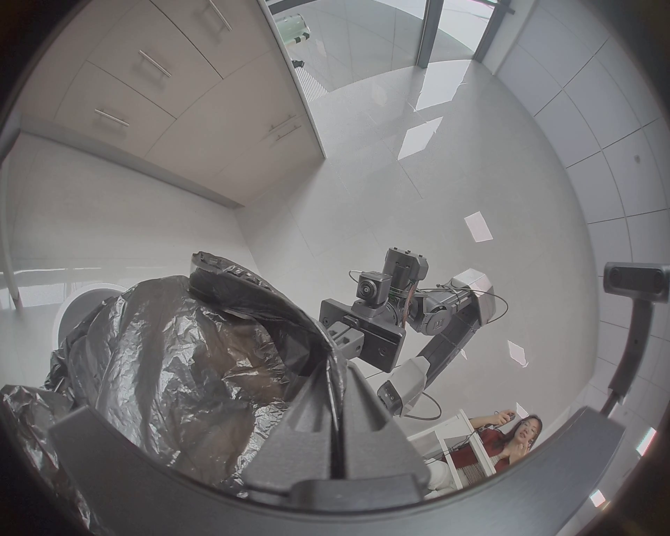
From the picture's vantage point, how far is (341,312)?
0.204 metres

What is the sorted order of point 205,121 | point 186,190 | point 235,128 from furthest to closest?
1. point 186,190
2. point 235,128
3. point 205,121

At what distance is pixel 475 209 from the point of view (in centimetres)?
98.3

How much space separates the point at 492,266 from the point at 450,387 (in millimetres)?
946

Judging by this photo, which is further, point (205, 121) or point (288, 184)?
point (288, 184)

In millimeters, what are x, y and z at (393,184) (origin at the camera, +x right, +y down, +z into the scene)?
(380, -544, 1067)

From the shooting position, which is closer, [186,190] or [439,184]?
[186,190]

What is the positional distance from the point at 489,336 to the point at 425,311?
1.312m

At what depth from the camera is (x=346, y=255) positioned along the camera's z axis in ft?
3.695

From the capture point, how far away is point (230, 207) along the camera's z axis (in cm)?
120.1

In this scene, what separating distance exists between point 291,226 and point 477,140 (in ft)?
5.046

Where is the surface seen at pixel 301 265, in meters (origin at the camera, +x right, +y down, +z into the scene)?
(-0.213, -0.024, 1.171)

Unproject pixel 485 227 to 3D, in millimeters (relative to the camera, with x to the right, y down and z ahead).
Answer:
(1012, -274, 975)

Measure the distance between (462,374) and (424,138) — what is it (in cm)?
174.1

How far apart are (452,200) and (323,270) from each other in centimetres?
96.4

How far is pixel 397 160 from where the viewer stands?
1.056 m

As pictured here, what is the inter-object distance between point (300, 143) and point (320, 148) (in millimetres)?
158

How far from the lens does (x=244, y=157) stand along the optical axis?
0.796 meters

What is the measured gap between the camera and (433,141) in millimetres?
1008

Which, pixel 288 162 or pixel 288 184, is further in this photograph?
pixel 288 184

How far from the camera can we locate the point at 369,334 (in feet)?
0.587

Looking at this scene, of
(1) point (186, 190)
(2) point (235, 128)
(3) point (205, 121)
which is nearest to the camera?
(3) point (205, 121)

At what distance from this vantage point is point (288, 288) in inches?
46.84
